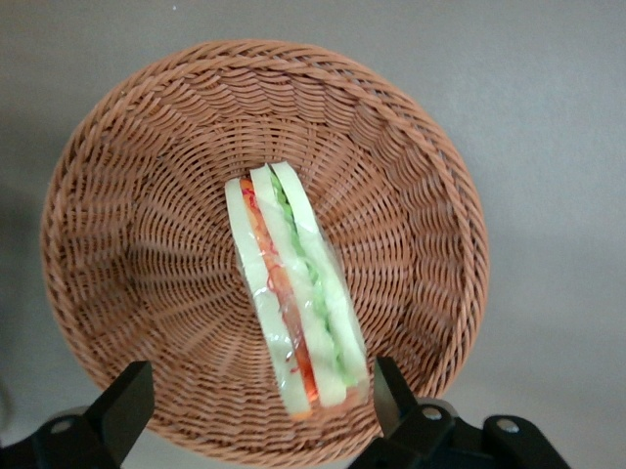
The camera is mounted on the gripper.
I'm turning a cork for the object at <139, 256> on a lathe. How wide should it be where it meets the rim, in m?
0.271 m.
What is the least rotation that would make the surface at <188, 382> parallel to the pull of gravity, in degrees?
33 degrees.
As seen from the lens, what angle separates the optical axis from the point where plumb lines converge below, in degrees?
14 degrees.
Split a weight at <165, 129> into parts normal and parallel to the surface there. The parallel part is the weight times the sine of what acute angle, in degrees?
62 degrees.
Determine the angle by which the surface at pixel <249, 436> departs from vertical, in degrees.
31 degrees.
